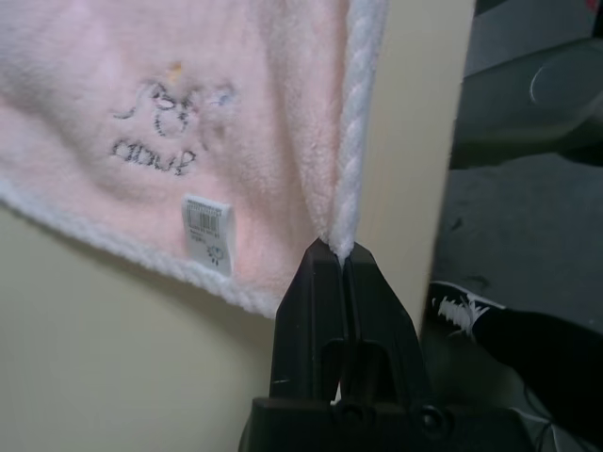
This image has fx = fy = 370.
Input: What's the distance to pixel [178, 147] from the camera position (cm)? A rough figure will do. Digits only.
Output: 18
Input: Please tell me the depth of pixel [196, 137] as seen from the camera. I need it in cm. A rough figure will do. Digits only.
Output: 18
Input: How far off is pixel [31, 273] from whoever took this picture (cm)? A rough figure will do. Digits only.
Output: 19
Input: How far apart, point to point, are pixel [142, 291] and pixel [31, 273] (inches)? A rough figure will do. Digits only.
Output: 2
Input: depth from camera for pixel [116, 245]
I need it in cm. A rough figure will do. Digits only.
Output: 18
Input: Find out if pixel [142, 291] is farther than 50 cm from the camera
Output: No
